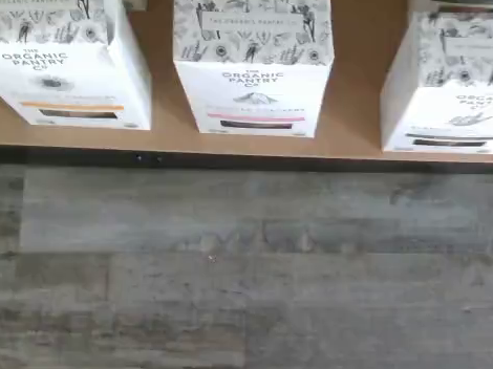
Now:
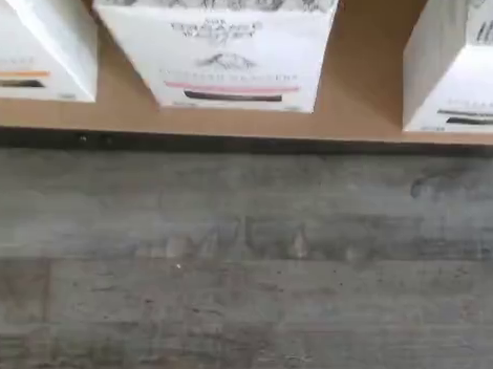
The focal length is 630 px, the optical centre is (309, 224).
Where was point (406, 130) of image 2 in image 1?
[384, 150]
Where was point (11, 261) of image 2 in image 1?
[80, 254]
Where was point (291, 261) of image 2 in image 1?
[298, 254]
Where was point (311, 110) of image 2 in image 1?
[312, 136]
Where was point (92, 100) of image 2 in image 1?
[148, 128]
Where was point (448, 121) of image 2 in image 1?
[414, 142]
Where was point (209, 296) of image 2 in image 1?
[234, 281]
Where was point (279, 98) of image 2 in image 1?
[290, 126]
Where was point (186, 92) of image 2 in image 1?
[221, 121]
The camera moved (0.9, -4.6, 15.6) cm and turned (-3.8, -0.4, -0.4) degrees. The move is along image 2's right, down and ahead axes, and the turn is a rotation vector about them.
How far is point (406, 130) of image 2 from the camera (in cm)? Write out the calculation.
In image 1: (384, 150)
Lens distortion: small
Corrected for the turn = (384, 150) rotated by (3.8, 0.4, 0.4) degrees = (390, 108)
Shift in y = 108 - 130 = -22 px
Pixels from centre = 108 - 224 = -116 px
Depth = (focal length * move down - pixels from centre * move ahead) / shift = (630 * (-4.6) - (-116) * 15.6) / (-22) = (-2898 - (-1809.6)) / (-22) = -1088.4 / (-22) = 49.5 cm
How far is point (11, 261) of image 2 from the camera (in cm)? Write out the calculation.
In image 1: (80, 254)
Lens distortion: small
Corrected for the turn = (80, 254) rotated by (3.8, 0.4, 0.4) degrees = (85, 211)
Shift in x = 85 - 11 = 74 px
Pixels from centre = 85 - 309 = -224 px
Depth = (focal length * move right - pixels from centre * move ahead) / shift = (630 * 0.9 - (-224) * 15.6) / 74 = (567 - (-3494.4)) / 74 = 4061.4 / 74 = 54.9 cm
